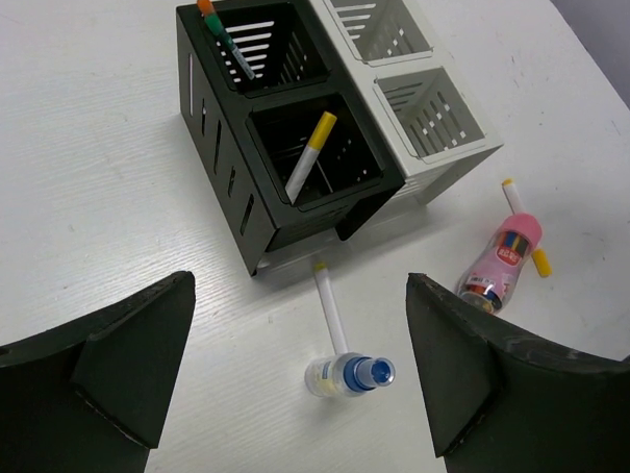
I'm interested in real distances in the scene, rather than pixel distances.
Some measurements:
Find the distance between point [24, 364] and point [302, 398].
Answer: 31.7 cm
Find the distance between point [562, 104] and point [240, 165].
Answer: 53.1 cm
Find the distance between point [100, 354] and point [156, 104].
Answer: 38.1 cm
Could you estimate how much farther point [100, 354] is from the camera than point [24, 364]?
Answer: 2.0 cm
